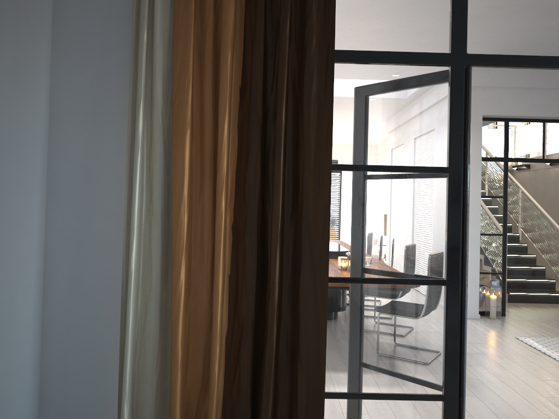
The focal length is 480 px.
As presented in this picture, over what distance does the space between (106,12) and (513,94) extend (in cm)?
590

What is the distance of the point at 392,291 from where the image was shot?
2205mm

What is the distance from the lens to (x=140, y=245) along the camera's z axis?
190 cm

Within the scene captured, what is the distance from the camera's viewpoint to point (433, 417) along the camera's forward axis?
220 cm

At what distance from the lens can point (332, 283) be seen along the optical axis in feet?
7.23

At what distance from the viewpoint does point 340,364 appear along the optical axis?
2198mm

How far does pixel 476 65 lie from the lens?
2217 millimetres

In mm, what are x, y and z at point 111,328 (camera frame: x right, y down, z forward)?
(-686, 537, 1970)

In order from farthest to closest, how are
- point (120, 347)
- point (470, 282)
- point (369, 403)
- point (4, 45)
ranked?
point (470, 282) → point (369, 403) → point (120, 347) → point (4, 45)

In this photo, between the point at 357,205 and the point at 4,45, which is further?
the point at 357,205

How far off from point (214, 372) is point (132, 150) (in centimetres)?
92

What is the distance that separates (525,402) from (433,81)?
9.02 ft

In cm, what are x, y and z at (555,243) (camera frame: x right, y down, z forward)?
(452, 76, 792)

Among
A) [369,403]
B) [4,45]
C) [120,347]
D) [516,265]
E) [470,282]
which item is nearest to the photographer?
[4,45]

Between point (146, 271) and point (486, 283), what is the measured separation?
5817 mm

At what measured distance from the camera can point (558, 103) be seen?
21.1 feet

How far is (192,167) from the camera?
1.91 metres

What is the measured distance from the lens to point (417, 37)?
7.31 ft

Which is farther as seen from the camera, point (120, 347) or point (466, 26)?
point (466, 26)

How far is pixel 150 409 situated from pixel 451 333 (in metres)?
1.33

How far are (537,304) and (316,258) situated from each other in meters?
6.98

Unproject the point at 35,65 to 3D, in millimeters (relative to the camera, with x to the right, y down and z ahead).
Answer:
(-939, -504, 1859)
